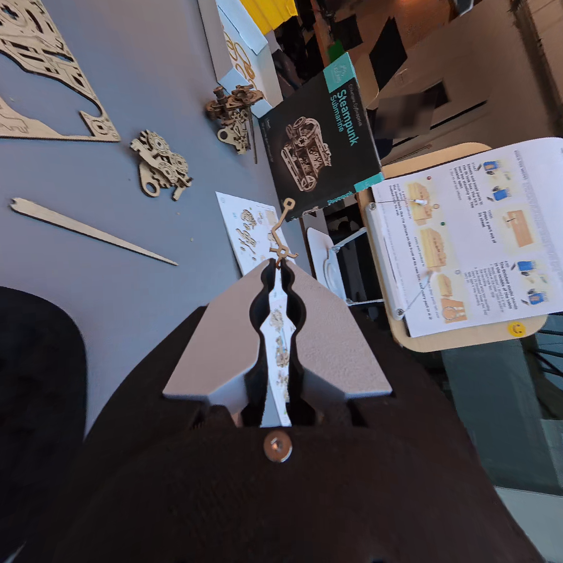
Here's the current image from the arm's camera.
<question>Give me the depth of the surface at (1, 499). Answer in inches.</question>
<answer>Somewhere near 3.9 inches.</answer>
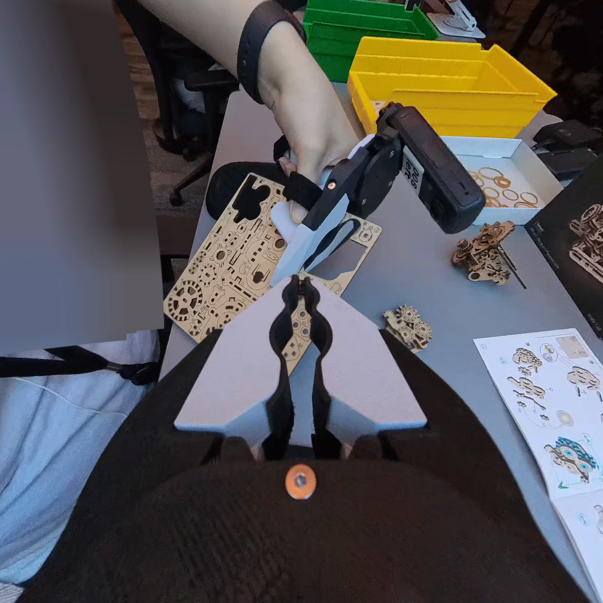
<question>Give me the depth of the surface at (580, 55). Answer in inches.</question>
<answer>Somewhere near 66.5 inches.</answer>
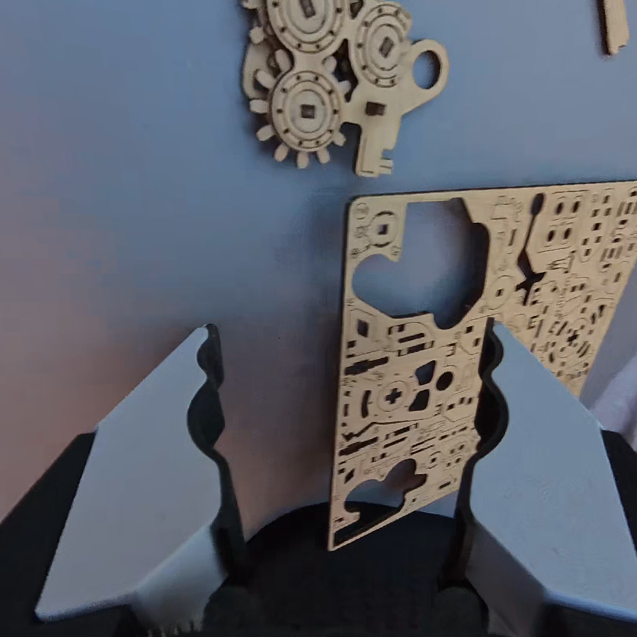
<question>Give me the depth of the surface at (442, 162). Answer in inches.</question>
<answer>Somewhere near 6.3 inches.</answer>
